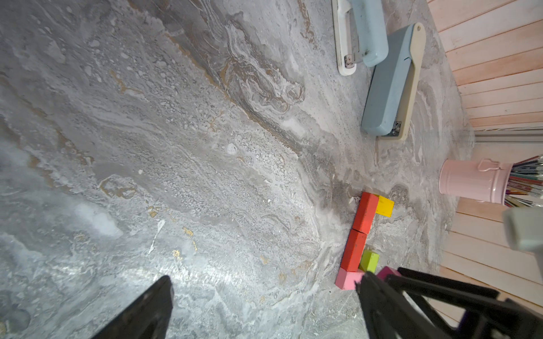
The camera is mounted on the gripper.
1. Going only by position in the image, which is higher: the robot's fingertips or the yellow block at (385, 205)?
The yellow block at (385, 205)
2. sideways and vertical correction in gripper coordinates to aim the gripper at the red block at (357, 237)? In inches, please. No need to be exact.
Right: 6 inches / down: 5 inches
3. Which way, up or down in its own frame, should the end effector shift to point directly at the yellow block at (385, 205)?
Down
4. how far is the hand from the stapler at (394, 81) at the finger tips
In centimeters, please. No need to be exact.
~29 centimeters
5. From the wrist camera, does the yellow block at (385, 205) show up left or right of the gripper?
Right
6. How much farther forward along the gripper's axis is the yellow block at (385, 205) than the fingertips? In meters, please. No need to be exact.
~0.21 meters
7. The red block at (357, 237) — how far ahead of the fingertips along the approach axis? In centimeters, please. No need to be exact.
~16 centimeters
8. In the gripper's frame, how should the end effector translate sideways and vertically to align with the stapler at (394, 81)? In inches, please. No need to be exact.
Right: 7 inches / up: 3 inches
